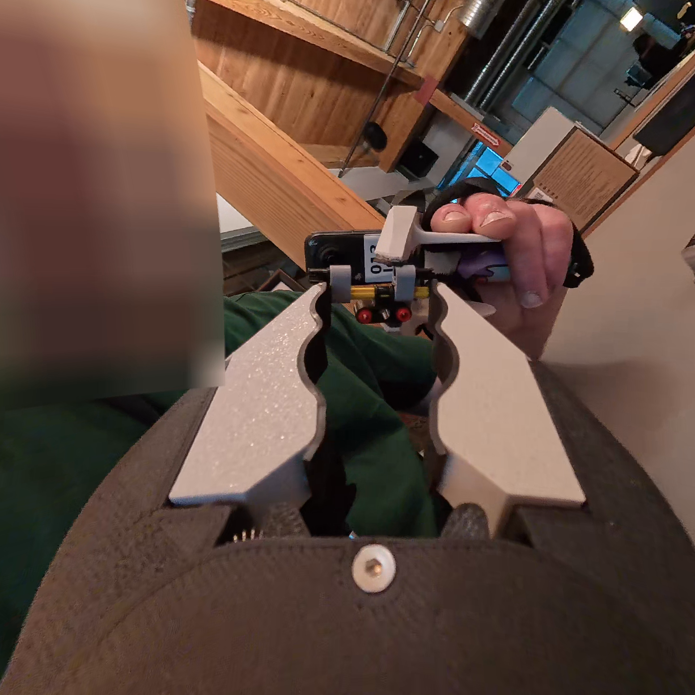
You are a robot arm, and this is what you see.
Next: the spot at (x=501, y=32) or the spot at (x=1, y=557), which is closer to the camera?
=> The spot at (x=1, y=557).
I'm trying to tell which is farther from the camera, the spot at (x=640, y=348) or the spot at (x=209, y=9).
=> The spot at (x=209, y=9).
For this image, is the camera closer to the spot at (x=586, y=190) or not, when compared with the spot at (x=687, y=161)? Write 1 for yes and 0 for no.
=> 0
Estimate the camera's range to the spot at (x=549, y=196).
=> 629 millimetres.
Measure how far the spot at (x=549, y=196) and the spot at (x=209, y=9) are from each other.
=> 3114 millimetres.
